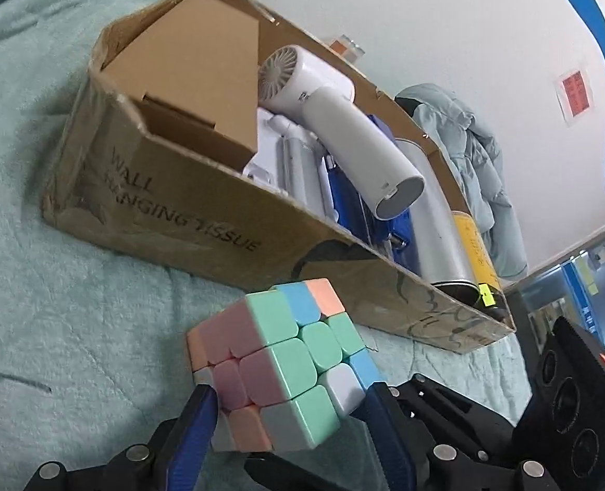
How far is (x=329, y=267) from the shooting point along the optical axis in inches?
6.68

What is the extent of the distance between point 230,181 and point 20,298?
10.5cm

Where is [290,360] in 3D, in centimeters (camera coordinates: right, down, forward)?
(-0.4, 4.1, 11.1)

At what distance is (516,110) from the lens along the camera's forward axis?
1.03 meters

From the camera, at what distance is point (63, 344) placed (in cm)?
10.3

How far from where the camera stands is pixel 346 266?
0.17 meters

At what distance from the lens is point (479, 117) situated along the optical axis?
0.60 m

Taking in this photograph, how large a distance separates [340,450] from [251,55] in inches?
11.02

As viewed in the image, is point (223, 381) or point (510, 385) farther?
point (510, 385)

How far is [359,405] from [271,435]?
0.04m

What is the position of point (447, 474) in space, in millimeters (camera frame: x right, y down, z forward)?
(40, 59, 63)

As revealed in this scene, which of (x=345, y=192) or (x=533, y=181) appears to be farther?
(x=533, y=181)

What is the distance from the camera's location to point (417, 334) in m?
0.27

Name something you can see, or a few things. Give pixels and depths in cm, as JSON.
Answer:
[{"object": "brown carton", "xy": [197, 74], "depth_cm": 14.7}, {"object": "jacket", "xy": [472, 152], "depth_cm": 63.3}, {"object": "white hair dryer", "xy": [333, 116], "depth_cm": 19.9}, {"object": "pastel puzzle cube", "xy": [285, 361], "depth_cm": 10.9}, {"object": "cardboard box", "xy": [186, 215], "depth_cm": 12.8}]

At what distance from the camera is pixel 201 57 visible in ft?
0.53

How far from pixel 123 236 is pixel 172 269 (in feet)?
0.12

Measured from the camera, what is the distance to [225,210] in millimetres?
129

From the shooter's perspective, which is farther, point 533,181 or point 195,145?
point 533,181
